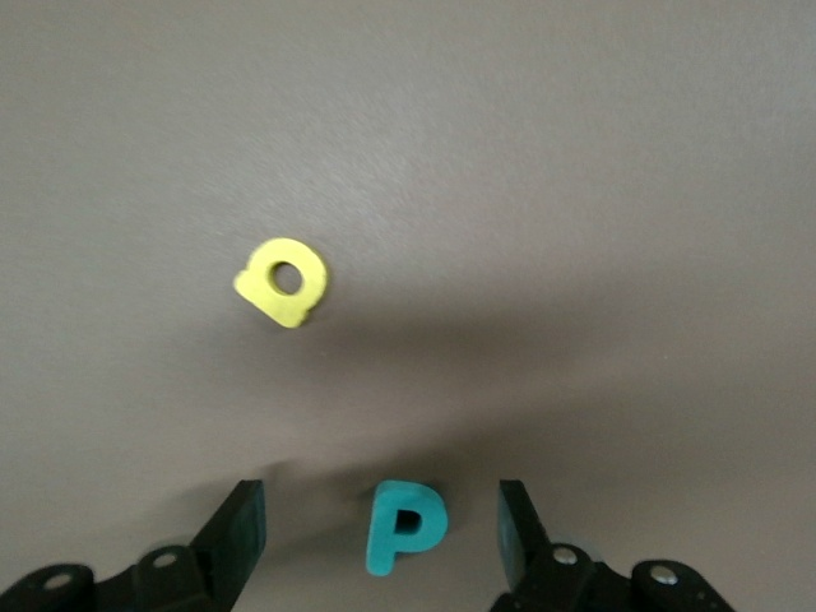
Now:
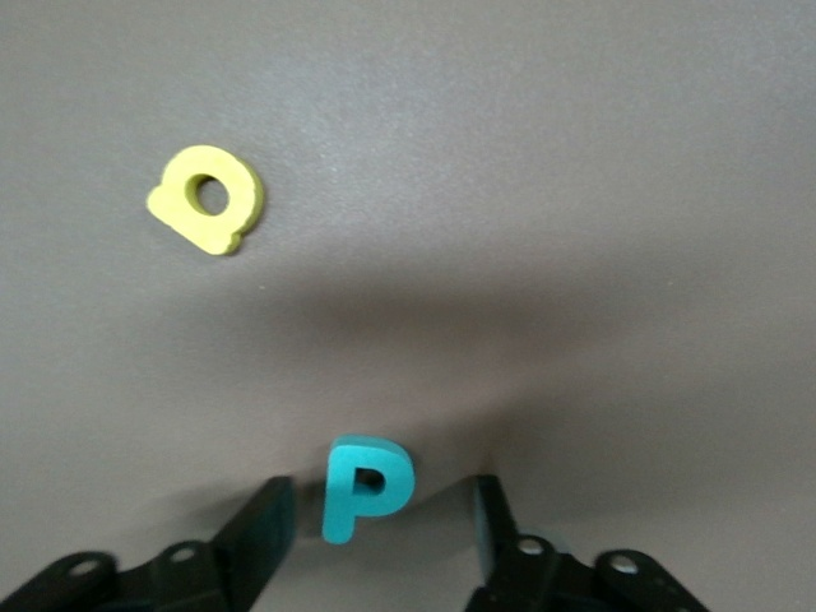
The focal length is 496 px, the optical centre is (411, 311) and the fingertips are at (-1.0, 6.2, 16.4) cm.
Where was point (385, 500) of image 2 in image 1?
[423, 537]
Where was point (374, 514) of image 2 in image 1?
[412, 550]
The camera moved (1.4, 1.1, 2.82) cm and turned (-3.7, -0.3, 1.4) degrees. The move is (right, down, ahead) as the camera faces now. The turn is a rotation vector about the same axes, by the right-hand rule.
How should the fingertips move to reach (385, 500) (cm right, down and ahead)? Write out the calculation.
Match in image 1: (423, 537)
Lens distortion: small
Corrected for the turn = (423, 537) rotated by (3.7, 0.3, -1.4) degrees = (430, 499)
Shift in x = 430 - 385 = 45 px
Pixels from centre = 430 - 411 = 19 px
Depth = (focal length * move right - pixels from centre * move ahead) / shift = (496 * 1.4 - 19 * 2.82) / 45 = (694.4 - 53.58) / 45 = 640.82 / 45 = 14.2 cm
Right of the camera = (x - centre x) * depth / focal length = (385 - 411) * 14.2 / 496 = -0.7 cm
Down from the camera = (y - centre y) * depth / focal length = (500 - 311) * 14.2 / 496 = 5.4 cm
Offset = (right, down, depth) - fingertips = (-0.7, 5.4, 14.2) - (-1.0, 6.2, 16.4) = (0.3, -0.8, -2.2) cm
Would the fingertips close on that exact spot? yes
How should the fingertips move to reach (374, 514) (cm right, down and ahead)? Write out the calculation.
Match in image 1: (412, 550)
Lens distortion: small
Corrected for the turn = (412, 550) rotated by (3.7, 0.3, -1.4) degrees = (420, 512)
Shift in x = 420 - 374 = 46 px
Pixels from centre = 420 - 411 = 9 px
Depth = (focal length * move right - pixels from centre * move ahead) / shift = (496 * 1.4 - 9 * 2.82) / 46 = (694.4 - 25.38) / 46 = 669.02 / 46 = 14.5 cm
Right of the camera = (x - centre x) * depth / focal length = (374 - 411) * 14.5 / 496 = -1.1 cm
Down from the camera = (y - centre y) * depth / focal length = (514 - 311) * 14.5 / 496 = 5.9 cm
Offset = (right, down, depth) - fingertips = (-1.1, 5.9, 14.5) - (-1.0, 6.2, 16.4) = (-0.1, -0.3, -1.9) cm
Would the fingertips close on that exact spot? yes
